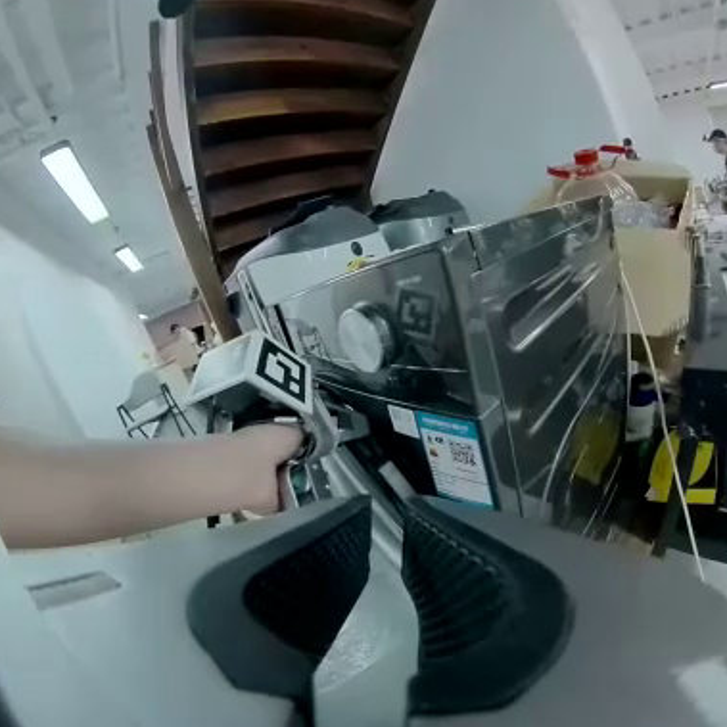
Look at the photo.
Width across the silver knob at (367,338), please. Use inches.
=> 2.4 inches
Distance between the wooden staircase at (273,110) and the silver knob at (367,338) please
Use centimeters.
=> 153.2 centimeters
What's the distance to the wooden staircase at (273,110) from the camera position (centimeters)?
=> 108.3 centimeters
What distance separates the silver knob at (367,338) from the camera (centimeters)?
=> 25.2 centimeters
